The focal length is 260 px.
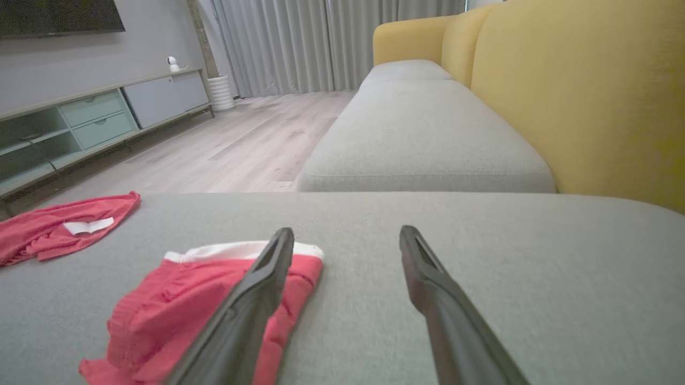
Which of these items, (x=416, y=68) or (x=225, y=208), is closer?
(x=225, y=208)

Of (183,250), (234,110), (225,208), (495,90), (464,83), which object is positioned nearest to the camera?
(183,250)

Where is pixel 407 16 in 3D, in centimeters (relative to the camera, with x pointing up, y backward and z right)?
(226.3, -296.6, 74.1)

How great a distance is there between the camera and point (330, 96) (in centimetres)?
324.4

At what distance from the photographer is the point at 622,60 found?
388 millimetres

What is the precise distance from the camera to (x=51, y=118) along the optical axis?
153.3 centimetres

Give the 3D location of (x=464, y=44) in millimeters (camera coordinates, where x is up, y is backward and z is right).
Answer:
(930, -1415, 664)

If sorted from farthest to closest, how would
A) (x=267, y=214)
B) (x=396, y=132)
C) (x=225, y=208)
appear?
1. (x=396, y=132)
2. (x=225, y=208)
3. (x=267, y=214)

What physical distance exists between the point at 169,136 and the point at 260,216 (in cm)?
264.8

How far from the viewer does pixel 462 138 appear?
614mm

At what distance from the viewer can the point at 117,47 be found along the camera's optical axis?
2156 mm

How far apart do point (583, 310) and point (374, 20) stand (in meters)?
3.690

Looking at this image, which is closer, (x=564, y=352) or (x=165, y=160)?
(x=564, y=352)

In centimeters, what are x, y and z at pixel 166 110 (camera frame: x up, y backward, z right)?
(90.7, -226.8, -154.3)

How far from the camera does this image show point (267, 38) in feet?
11.071

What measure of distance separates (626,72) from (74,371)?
782 mm

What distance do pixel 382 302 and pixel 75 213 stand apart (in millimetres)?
545

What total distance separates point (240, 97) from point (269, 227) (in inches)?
163.95

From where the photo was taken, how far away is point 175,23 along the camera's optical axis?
2709mm

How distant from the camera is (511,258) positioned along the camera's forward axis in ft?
0.882

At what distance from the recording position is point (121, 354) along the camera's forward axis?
0.179 meters

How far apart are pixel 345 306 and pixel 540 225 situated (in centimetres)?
25.7

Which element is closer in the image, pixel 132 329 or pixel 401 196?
pixel 132 329
